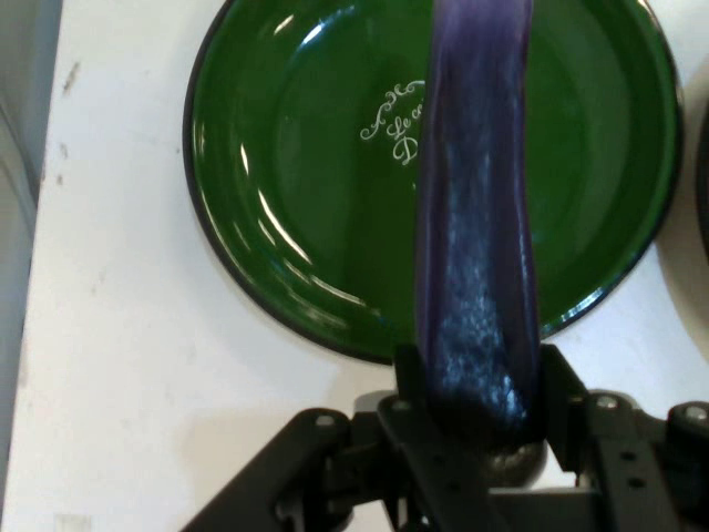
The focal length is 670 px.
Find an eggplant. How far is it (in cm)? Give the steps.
Position in the image: (476, 290)
Endpoints: (417, 229), (527, 226)
Apparent span = sqrt((527 - 417)^2 + (229 - 226)^2) = 110 px
Physical span: about 2.7 cm
Depth = focal length * physical span / apparent span = 670 * 2.7 / 110 = 16.4 cm
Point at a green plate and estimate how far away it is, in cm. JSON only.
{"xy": [306, 94], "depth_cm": 34.1}
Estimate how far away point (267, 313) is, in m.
0.330
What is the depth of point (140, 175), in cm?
34.7
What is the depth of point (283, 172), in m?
0.337
